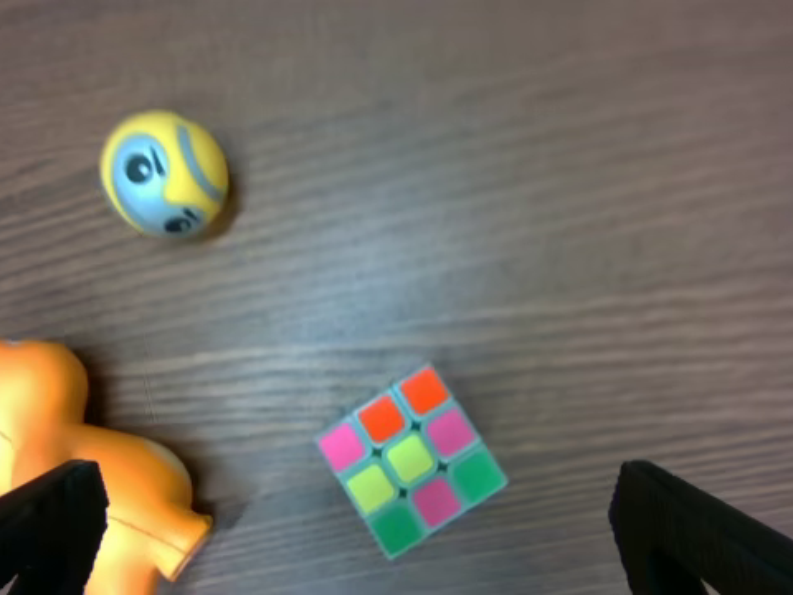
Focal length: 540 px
Operator: Which of the two gets the larger horizontal pixel coordinate, the colour cube at 405,452 or the round yellow toy at 162,166?
Robot: the colour cube
Operator: Pushing the colour cube at 405,452 away from the orange toy at 4,428: left or right, camera view?
Robot: right
Operator: So that the arms' paths don't cross, which object should the left-hand arm in the image handle, the orange toy at 4,428 or the round yellow toy at 162,166?
Robot: the orange toy
Operator: Which of the round yellow toy at 162,166 or the orange toy at 4,428 sits with a smaller gap to the image's lower border?
Robot: the orange toy
